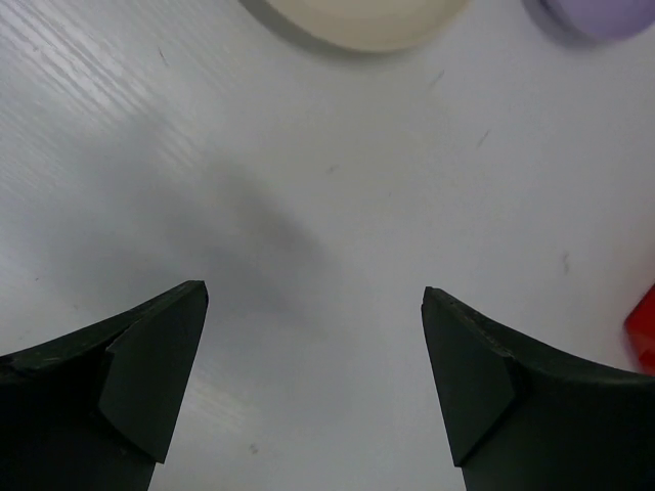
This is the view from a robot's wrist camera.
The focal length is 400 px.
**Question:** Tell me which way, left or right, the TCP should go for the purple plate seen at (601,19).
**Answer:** right

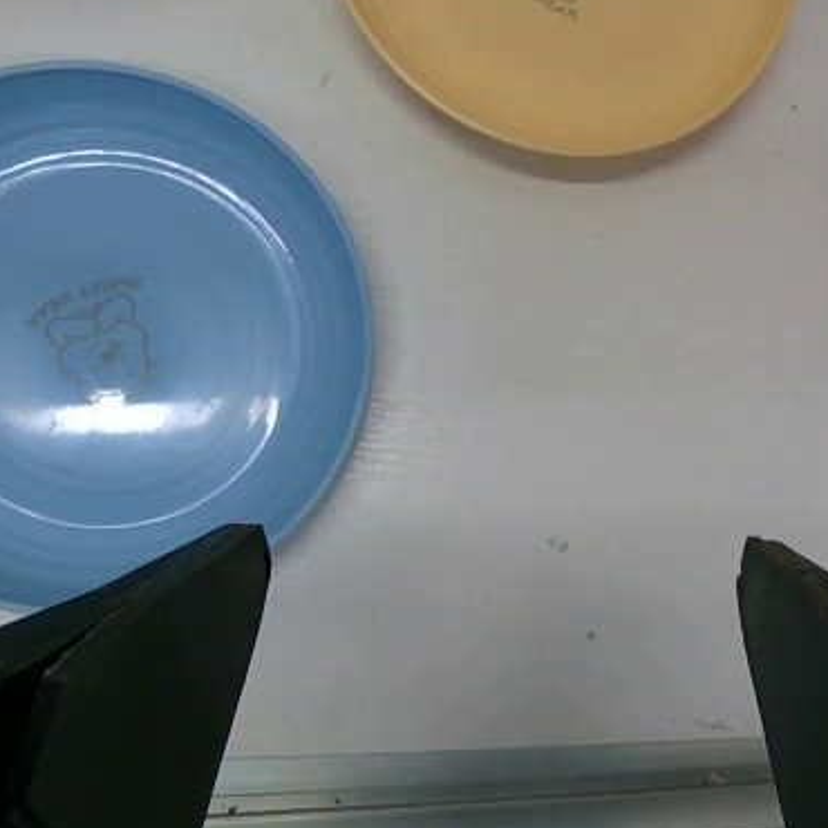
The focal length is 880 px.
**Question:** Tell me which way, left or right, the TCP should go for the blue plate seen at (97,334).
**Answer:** left

